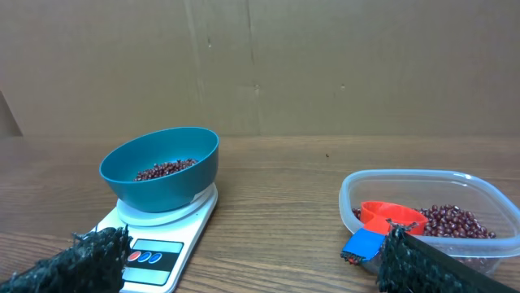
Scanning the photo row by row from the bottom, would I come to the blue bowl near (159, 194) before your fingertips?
no
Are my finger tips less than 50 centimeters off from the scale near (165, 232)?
yes
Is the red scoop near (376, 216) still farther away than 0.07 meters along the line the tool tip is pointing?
yes
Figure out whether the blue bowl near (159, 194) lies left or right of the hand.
left
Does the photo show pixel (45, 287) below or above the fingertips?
below
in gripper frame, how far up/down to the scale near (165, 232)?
down: 17.3 centimeters
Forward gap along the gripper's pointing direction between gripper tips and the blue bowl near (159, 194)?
roughly 19.6 centimeters
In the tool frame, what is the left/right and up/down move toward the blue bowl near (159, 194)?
left: 12.2 centimeters / down: 11.8 centimeters
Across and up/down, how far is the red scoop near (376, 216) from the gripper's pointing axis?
right: 11.7 centimeters / down: 10.1 centimeters
